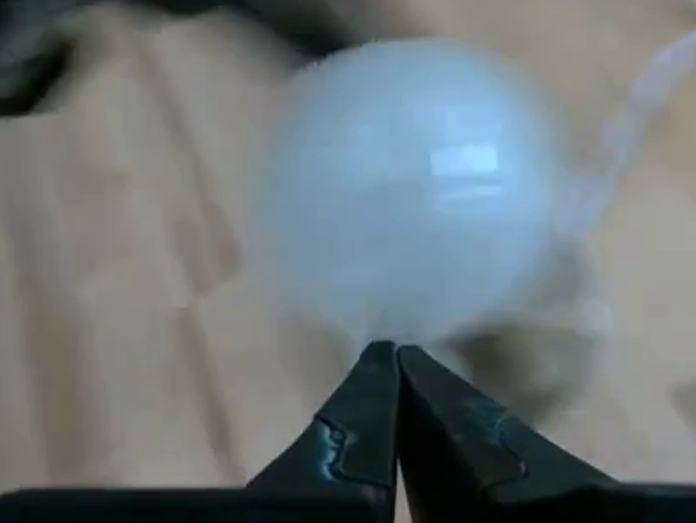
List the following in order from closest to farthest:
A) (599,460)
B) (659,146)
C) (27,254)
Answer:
1. (599,460)
2. (659,146)
3. (27,254)

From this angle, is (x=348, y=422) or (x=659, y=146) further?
(x=659, y=146)

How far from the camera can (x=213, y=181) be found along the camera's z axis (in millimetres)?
291

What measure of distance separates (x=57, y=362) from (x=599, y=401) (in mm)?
254

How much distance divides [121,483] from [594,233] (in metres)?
0.23

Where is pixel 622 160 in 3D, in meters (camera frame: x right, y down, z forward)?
(0.110, -0.041, 0.232)

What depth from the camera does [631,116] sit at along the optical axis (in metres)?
0.24

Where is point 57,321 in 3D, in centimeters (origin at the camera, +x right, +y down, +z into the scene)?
(-15.2, 3.2, 29.7)

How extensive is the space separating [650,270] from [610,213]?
1.06 inches

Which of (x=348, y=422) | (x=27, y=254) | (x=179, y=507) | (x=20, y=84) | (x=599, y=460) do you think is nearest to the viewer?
(x=179, y=507)

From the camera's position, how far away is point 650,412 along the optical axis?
0.20 m

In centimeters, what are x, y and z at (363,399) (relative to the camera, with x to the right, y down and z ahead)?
(0.2, 1.9, 8.0)

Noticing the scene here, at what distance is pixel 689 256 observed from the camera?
215 mm

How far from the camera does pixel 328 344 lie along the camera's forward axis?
249 millimetres

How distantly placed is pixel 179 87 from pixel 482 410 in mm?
287

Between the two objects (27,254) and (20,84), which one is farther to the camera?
(27,254)

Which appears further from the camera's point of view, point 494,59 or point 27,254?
point 27,254

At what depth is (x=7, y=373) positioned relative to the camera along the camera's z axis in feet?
0.98

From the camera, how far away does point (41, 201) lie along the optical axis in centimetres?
32.4

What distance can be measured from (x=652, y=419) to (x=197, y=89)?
0.866 feet

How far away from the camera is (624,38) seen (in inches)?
9.68

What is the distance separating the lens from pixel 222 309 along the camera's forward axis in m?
0.27

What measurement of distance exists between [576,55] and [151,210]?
21.6 centimetres
